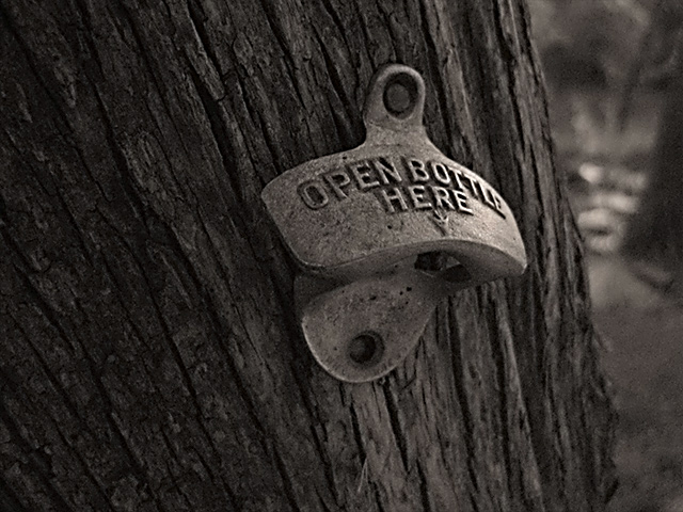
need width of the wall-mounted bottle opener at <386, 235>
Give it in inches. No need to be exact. Just about 3 in.
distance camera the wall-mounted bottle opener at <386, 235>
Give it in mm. It's 321 mm away.
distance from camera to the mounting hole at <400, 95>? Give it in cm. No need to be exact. About 35 cm from the camera.
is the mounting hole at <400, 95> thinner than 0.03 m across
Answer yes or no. yes
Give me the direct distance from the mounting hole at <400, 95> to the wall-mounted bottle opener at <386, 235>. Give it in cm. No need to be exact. Best guess: 5 cm.
